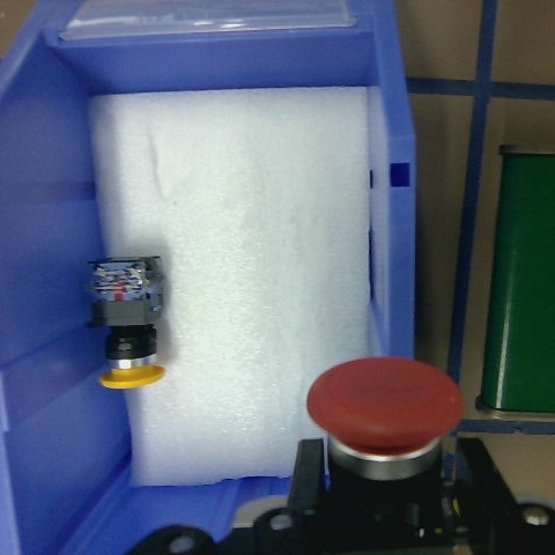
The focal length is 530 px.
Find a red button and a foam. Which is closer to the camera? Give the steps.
Red button: at (382, 405), depth ≈ 14.4 cm
Foam: at (241, 185), depth ≈ 33.5 cm
Compare the depths: 14.4 < 33.5
Closer to the camera: red button
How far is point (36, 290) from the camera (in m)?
0.283
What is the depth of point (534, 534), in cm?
10.6
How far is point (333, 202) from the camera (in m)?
0.337
